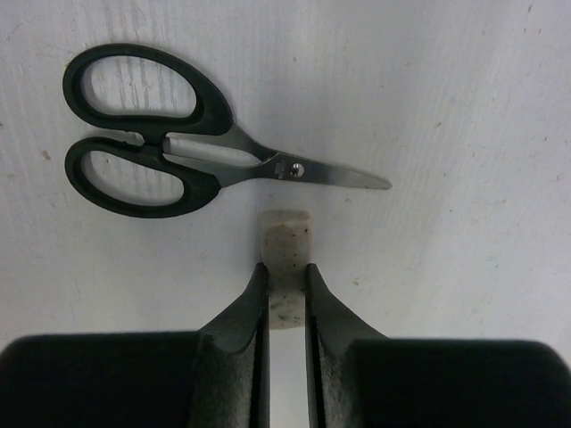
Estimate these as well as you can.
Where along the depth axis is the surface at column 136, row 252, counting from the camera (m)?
Approx. 0.143 m.
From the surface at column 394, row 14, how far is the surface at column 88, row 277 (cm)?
Approx. 15.3 cm.
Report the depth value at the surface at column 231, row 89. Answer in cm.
Approx. 11.5 cm.
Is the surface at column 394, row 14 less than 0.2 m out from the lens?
Yes.
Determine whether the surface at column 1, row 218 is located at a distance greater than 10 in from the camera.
No.
